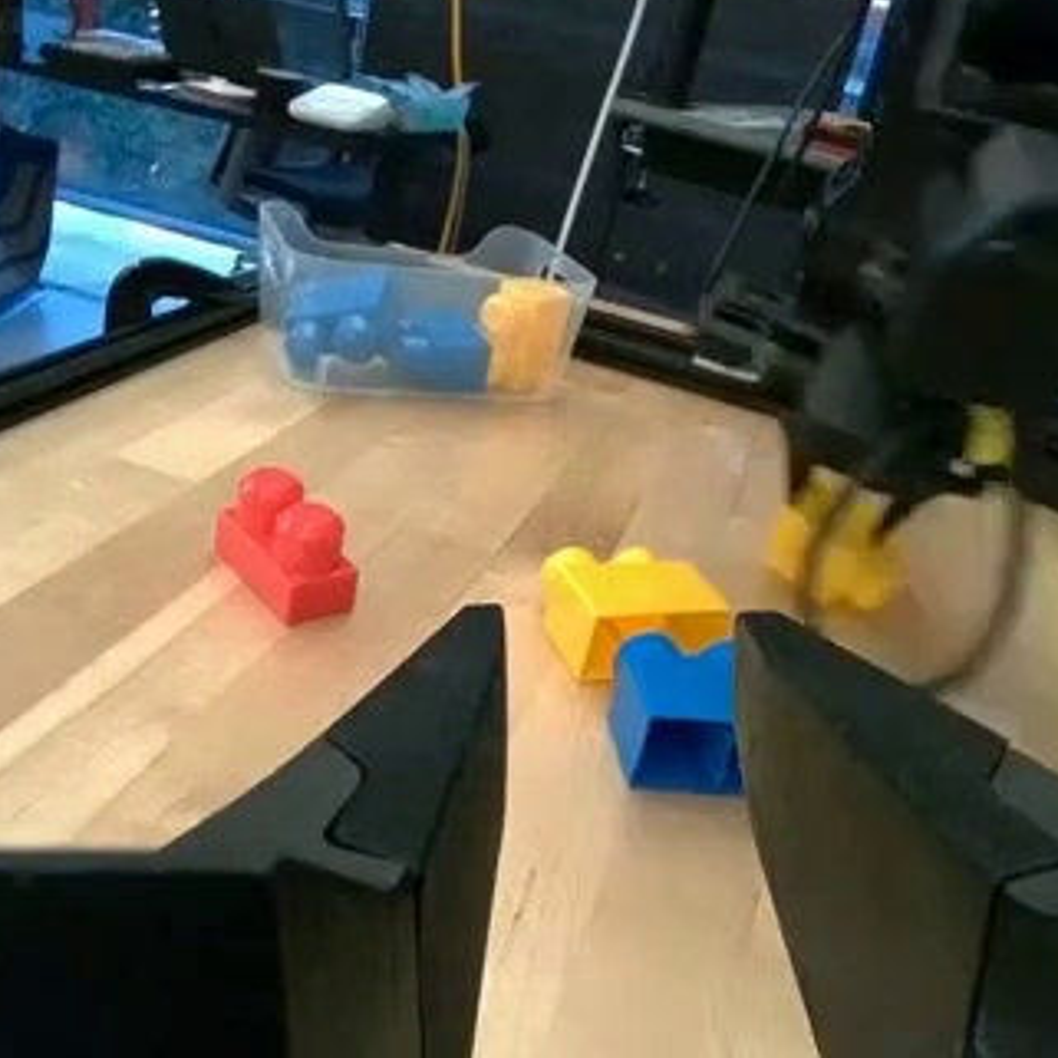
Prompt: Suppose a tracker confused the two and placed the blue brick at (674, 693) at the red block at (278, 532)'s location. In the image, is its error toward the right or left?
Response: left

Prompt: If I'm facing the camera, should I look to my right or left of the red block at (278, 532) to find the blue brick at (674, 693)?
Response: left

